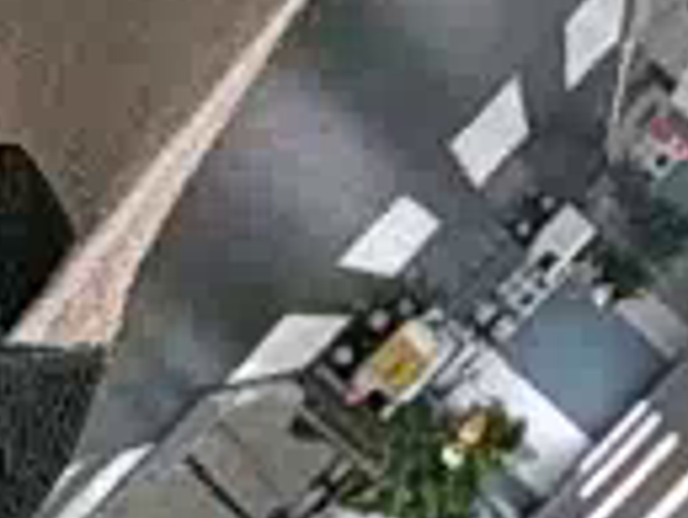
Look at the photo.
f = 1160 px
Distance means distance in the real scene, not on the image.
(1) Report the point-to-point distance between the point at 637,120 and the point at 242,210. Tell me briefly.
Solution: Just about 8.18m.
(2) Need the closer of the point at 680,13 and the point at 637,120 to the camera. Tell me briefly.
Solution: Closer: the point at 680,13
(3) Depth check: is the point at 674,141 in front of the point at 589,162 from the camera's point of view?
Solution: No
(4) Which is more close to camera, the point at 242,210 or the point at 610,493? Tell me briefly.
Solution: The point at 242,210 is closer to the camera.
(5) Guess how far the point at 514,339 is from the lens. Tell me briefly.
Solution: 14.32m, roughly.
